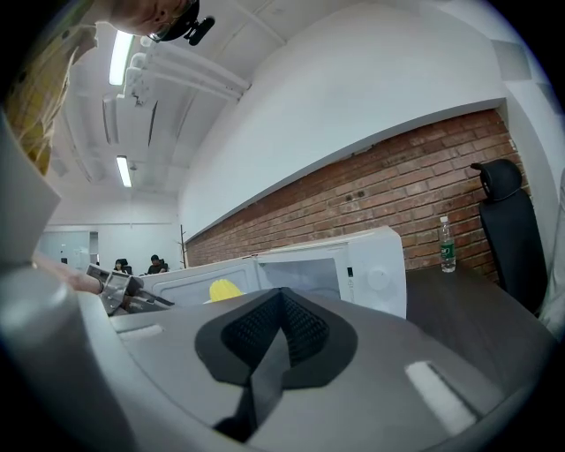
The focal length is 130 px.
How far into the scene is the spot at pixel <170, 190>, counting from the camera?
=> Depth: 3482 mm.
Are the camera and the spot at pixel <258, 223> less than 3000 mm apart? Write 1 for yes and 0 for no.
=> 1
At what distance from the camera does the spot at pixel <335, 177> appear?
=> 746 mm from the camera.
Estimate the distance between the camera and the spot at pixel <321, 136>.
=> The depth is 651 mm.
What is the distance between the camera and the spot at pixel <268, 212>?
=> Roughly 1127 mm.
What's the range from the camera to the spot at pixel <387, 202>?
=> Close to 574 mm.
